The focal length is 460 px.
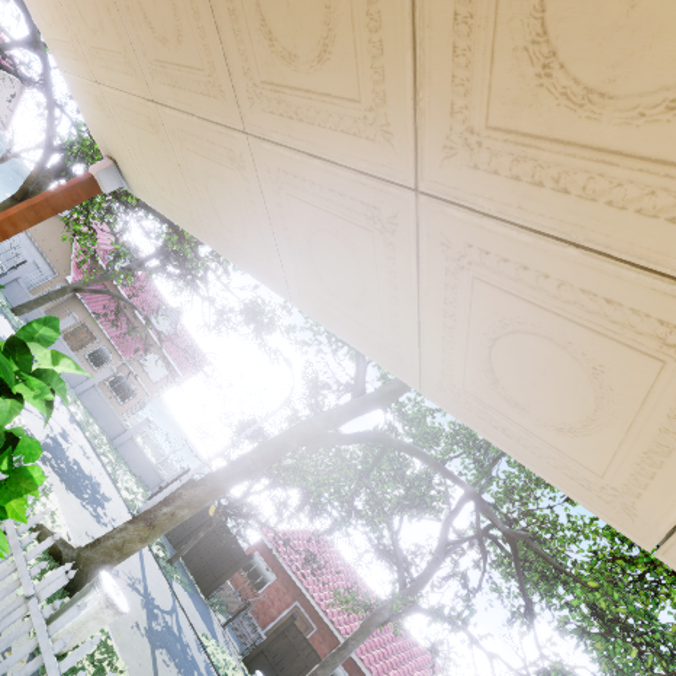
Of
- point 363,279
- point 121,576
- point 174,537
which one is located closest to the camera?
point 363,279

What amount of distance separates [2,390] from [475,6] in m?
4.11

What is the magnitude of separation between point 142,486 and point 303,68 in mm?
27191

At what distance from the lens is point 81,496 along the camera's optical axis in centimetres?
1201

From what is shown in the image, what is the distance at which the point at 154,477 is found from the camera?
25.9 m

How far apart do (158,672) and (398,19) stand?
1112 cm

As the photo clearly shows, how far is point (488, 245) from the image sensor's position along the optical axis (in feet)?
4.61

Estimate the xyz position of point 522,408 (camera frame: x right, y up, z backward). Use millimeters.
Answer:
(640, -254, -1677)

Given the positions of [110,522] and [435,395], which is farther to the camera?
[110,522]

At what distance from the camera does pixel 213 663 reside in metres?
13.0

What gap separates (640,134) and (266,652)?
2020cm

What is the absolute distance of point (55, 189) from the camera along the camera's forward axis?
4.03 meters

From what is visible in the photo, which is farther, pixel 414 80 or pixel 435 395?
pixel 435 395

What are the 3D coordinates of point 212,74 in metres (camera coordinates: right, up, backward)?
(-0.55, 1.12, -2.06)

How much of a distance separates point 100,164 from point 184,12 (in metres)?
2.73

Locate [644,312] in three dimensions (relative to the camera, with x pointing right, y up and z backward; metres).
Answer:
(0.71, 0.05, -1.16)

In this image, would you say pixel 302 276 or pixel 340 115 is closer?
pixel 340 115

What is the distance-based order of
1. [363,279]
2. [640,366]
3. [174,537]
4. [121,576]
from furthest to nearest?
[174,537], [121,576], [363,279], [640,366]

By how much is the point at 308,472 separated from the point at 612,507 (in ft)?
36.6

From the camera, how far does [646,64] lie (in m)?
0.91

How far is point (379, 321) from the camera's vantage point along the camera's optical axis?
2110 mm

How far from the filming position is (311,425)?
9027mm

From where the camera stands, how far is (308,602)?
22.8 metres
